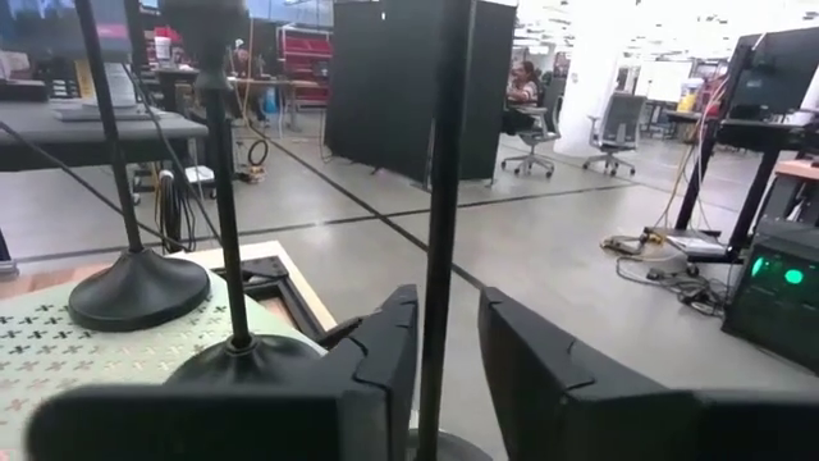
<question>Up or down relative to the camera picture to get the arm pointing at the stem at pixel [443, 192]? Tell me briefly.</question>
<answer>The gripper should go up.</answer>
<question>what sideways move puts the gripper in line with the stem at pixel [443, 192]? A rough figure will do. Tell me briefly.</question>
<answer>Close to 4 mm to the left.</answer>
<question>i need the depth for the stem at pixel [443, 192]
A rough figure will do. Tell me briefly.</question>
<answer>Maybe 80 mm.</answer>
